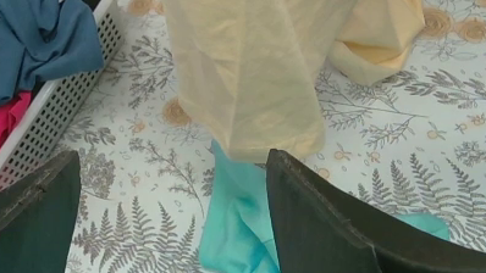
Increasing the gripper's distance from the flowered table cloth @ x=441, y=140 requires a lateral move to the left.
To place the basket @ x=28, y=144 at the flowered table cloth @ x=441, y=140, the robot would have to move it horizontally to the right in the image.
